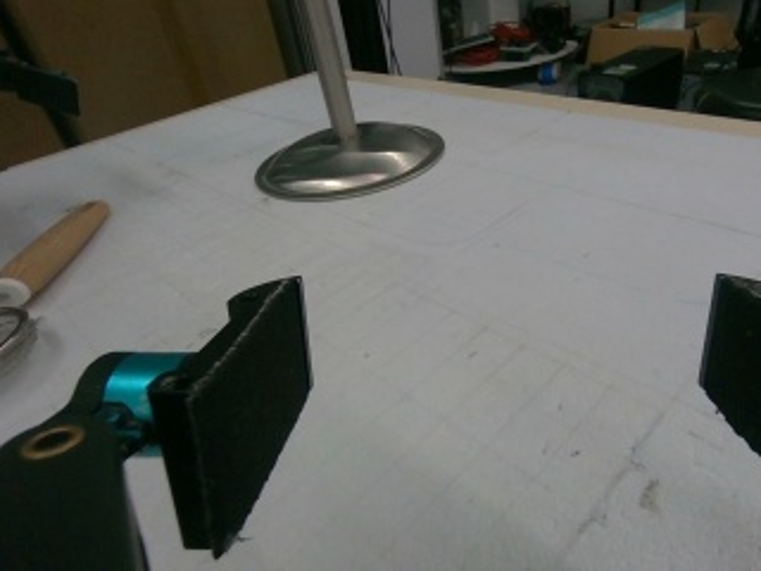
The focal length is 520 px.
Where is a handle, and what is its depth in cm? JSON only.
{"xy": [22, 279], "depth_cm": 27.7}
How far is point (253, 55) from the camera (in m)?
1.884
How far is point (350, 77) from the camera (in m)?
0.645
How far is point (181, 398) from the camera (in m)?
0.064
